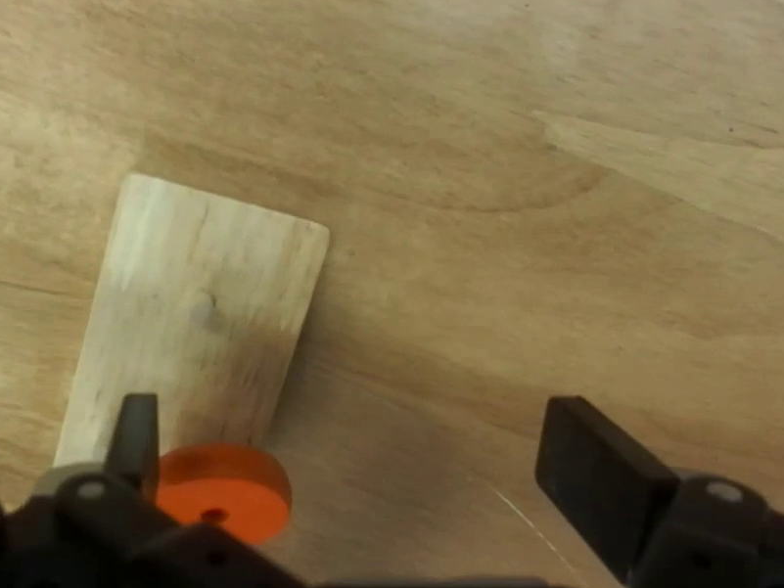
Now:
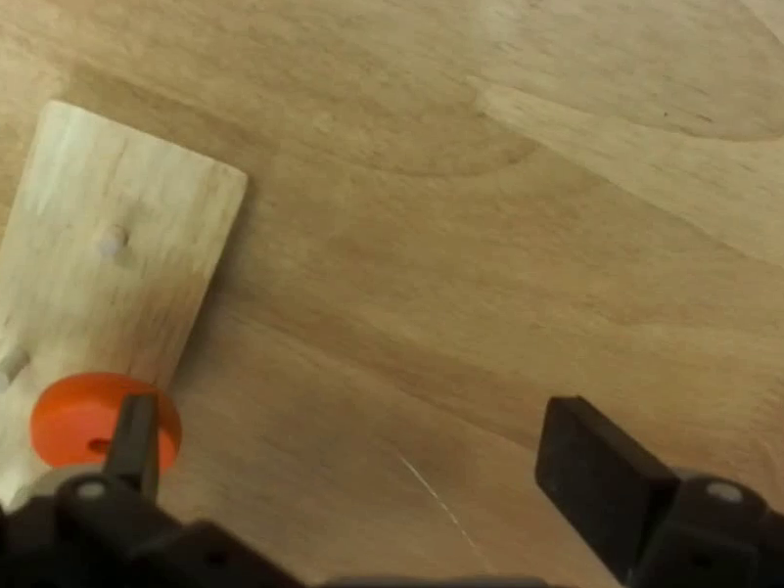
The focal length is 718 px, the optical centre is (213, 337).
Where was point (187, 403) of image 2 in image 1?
[281, 459]
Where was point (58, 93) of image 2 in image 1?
[132, 165]
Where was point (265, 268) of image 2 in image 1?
[347, 316]
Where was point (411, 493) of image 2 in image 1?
[507, 525]
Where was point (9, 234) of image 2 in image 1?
[95, 309]
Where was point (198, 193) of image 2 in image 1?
[281, 251]
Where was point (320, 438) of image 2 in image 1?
[412, 479]
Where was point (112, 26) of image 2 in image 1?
[180, 95]
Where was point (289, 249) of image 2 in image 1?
[369, 296]
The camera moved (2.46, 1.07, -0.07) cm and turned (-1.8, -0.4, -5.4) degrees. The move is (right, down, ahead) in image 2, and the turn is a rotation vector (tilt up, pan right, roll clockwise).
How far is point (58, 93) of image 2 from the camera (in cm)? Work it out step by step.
Same point in image 1: (132, 165)
Lens distortion: small
With the camera's turn undone = (132, 165) rotated by (1.8, 0.4, 5.4) degrees = (154, 134)
Parallax in x = 154 − 58 = 96 px
Pixels from centre = 154 − 213 = -59 px
Depth = (focal length × move right − pixels from centre × move ahead) / parallax = (718 × 2.46 − (-59) × (-0.07)) / 96 = (1766.28 − 4.13) / 96 = 1762.15 / 96 = 18.4 cm
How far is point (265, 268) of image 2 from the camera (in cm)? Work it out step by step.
Same point in image 1: (347, 316)
Lens distortion: small
With the camera's turn undone = (347, 316) rotated by (1.8, 0.4, 5.4) degrees = (355, 306)
Parallax in x = 355 − 265 = 90 px
Pixels from centre = 355 − 213 = 142 px
Depth = (focal length × move right − pixels from centre × move ahead) / parallax = (718 × 2.46 − 142 × (-0.07)) / 90 = (1766.28 − (-9.94)) / 90 = 1776.22 / 90 = 19.7 cm
